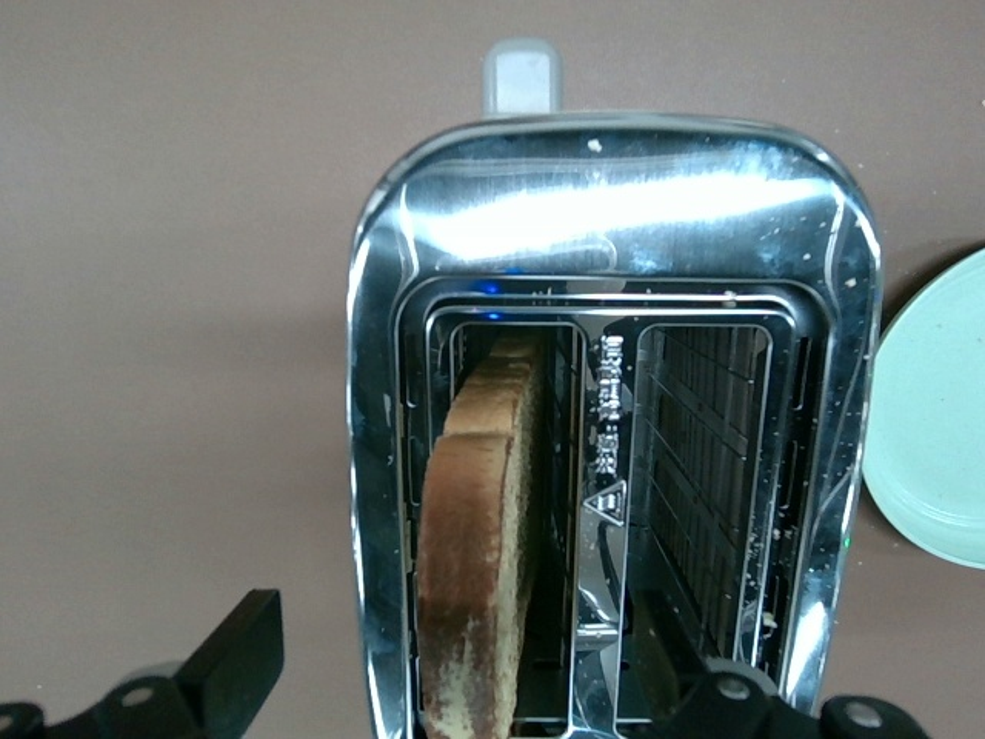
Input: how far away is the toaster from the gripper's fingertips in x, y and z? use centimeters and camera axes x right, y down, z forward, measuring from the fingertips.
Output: 6.1, -9.3, -0.8
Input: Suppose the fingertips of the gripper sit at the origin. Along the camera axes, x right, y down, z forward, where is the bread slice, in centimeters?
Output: 0.6, -3.9, -2.6
